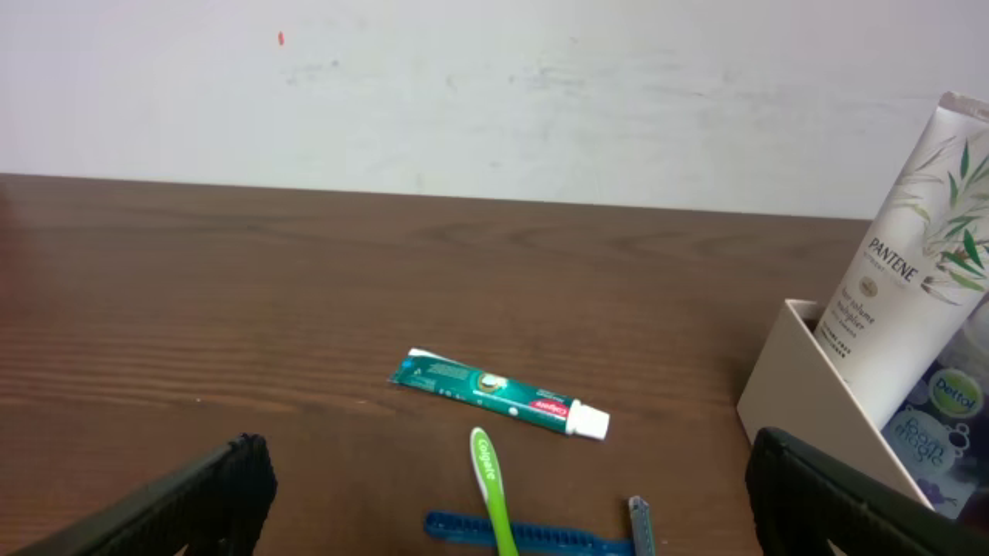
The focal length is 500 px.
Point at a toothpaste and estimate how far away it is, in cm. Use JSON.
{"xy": [430, 372], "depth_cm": 33.5}
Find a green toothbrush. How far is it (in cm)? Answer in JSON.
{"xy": [482, 450], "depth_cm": 27.8}
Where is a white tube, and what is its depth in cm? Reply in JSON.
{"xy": [915, 283], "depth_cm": 22.1}
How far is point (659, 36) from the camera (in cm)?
52.4
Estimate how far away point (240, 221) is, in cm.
52.1
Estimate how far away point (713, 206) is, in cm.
63.1
